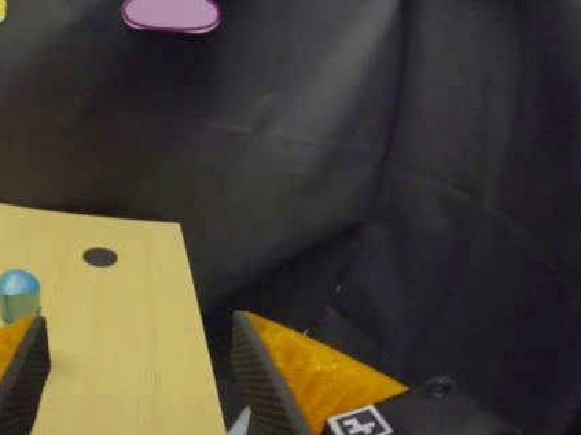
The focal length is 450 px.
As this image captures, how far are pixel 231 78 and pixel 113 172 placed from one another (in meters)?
0.300

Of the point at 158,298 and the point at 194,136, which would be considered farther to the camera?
the point at 194,136

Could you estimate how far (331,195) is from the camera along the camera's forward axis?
3.170 feet

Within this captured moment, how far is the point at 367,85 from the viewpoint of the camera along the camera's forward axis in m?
0.877

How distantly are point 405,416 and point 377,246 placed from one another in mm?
914

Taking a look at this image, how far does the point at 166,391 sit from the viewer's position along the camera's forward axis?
1.537ft

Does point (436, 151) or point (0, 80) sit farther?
point (436, 151)

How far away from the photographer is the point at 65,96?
70.6 centimetres

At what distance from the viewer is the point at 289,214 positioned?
95.1 centimetres

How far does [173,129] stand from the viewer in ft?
2.610

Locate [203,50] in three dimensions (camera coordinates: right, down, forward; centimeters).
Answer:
(-14.2, -34.0, 74.8)

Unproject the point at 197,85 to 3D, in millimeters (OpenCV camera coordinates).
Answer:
(-161, -271, 773)

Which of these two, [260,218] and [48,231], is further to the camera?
[260,218]

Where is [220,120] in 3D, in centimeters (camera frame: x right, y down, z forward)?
(-12.6, -20.6, 81.5)

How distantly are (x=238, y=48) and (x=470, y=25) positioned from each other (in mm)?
445

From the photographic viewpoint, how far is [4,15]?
23.91 inches

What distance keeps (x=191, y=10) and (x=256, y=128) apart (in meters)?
0.277

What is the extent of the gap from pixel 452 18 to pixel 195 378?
2.601 ft

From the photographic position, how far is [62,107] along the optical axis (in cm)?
71.4

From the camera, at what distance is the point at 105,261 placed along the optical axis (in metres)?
0.672

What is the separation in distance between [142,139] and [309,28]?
1.319 feet
